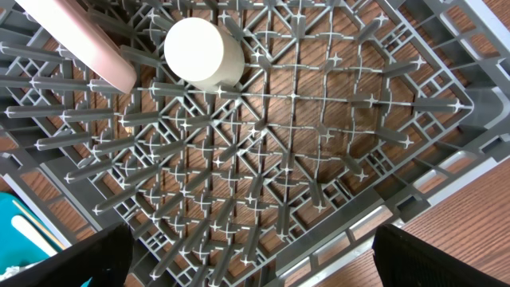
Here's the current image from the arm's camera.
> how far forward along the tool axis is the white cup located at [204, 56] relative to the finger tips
178 mm
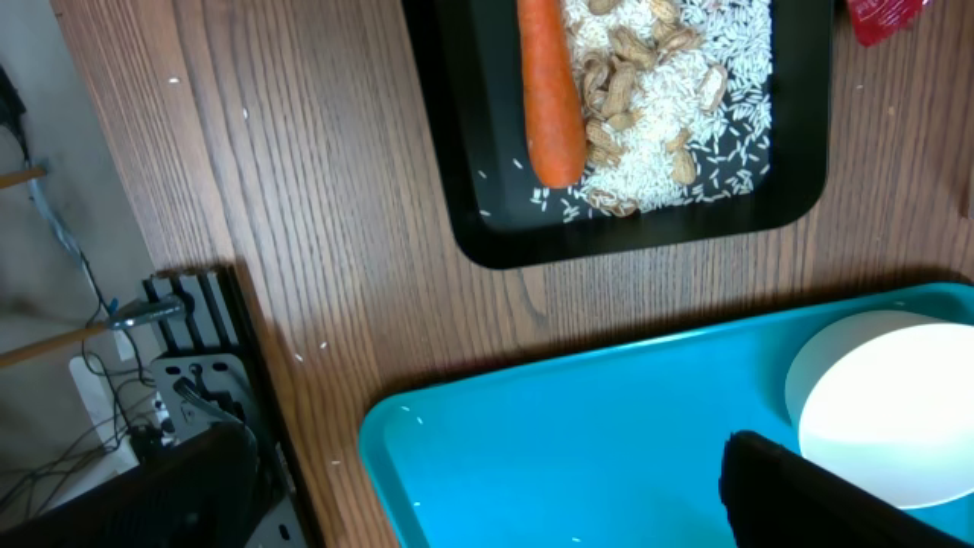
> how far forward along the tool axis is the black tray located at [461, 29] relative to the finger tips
225 mm
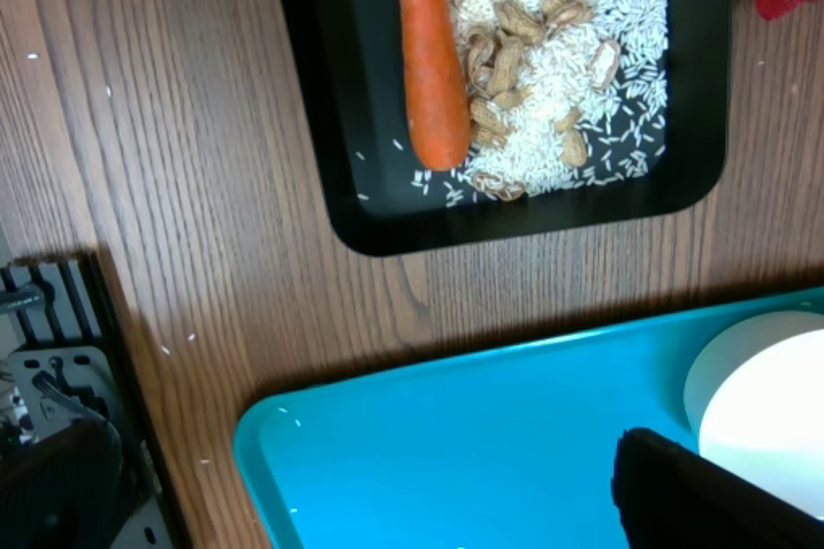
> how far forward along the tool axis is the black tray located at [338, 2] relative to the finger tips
225 mm
